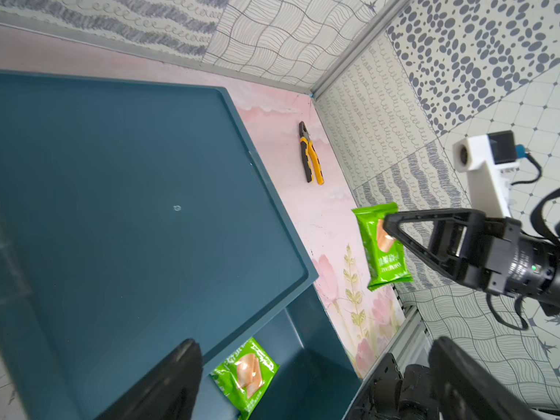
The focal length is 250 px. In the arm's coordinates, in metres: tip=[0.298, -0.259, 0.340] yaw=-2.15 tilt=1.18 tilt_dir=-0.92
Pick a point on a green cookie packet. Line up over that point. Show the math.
Green cookie packet: at (244, 373)
Where the gripper would land: (222, 366)
Error right in the picture ≈ 0.042 m
Error up in the picture ≈ -0.001 m
Picture right, in the arm's axes = (cos(yaw), sin(yaw)) = (cos(-2.15), sin(-2.15)) = (-0.547, -0.837)
Picture up, in the arm's axes = (-sin(yaw), cos(yaw)) = (0.837, -0.547)
Move = error right * picture right + error up * picture up = 0.042 * (-0.547, -0.837) + (-0.001) * (0.837, -0.547) = (-0.024, -0.035) m
Target = tip + move = (0.298, -0.259) + (-0.024, -0.035) = (0.274, -0.294) m
Length of the move = sqrt((-0.024)^2 + (-0.035)^2) = 0.042 m
Lined up before the move (within 0.02 m)? 0.042 >= 0.02, so no
